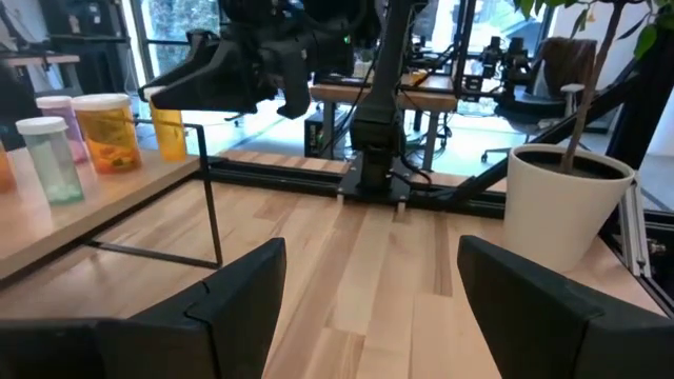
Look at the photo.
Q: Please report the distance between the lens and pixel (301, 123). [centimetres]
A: 368.1 centimetres.
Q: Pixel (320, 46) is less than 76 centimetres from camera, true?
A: Yes
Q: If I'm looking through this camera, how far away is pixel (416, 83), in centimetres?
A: Maybe 201.1 centimetres.
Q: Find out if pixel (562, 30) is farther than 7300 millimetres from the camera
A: No
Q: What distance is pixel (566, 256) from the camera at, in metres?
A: It's roughly 0.405 metres from the lens.
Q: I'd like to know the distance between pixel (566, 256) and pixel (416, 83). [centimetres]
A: 176.9 centimetres
